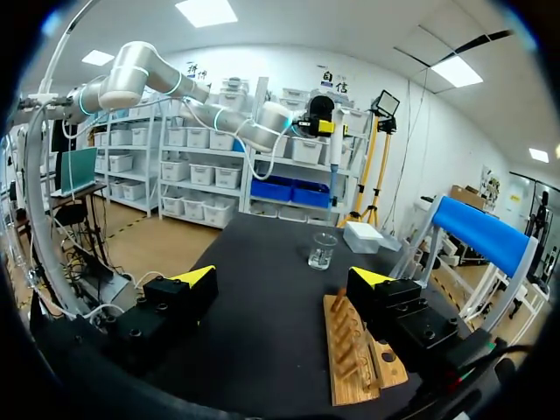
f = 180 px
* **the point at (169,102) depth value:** 1.70 metres
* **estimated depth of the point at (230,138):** 1.76 metres
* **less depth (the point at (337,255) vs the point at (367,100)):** the point at (337,255)
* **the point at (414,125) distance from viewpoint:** 2.04 metres
